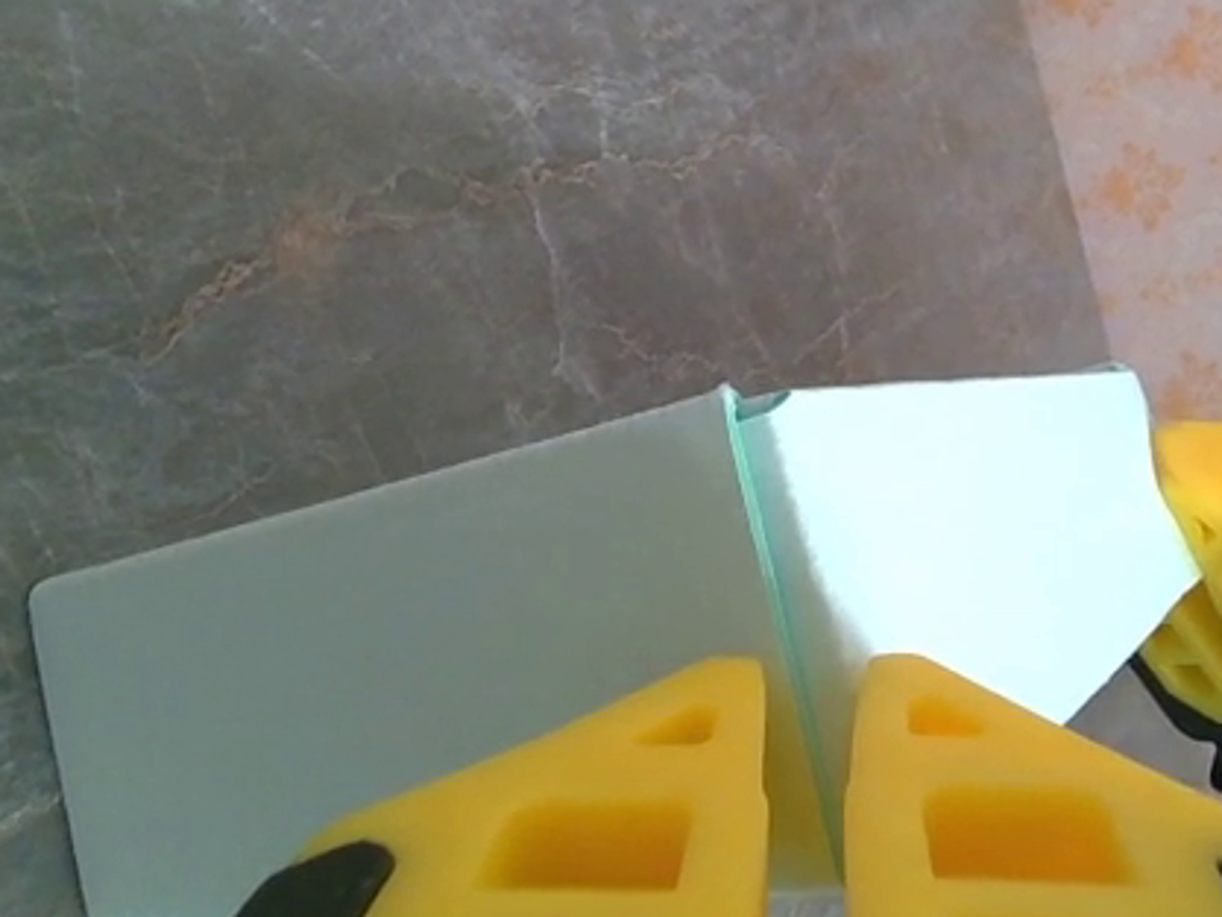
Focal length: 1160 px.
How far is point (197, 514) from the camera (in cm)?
15.9
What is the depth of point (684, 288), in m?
0.29
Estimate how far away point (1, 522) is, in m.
0.14
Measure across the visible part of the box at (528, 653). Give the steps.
Physical size ≈ 14.2 cm
Opposite edges: (43, 684), (1148, 615)
Size in the image = √((1148 - 43)² + (684 - 615)²) = 1107 px
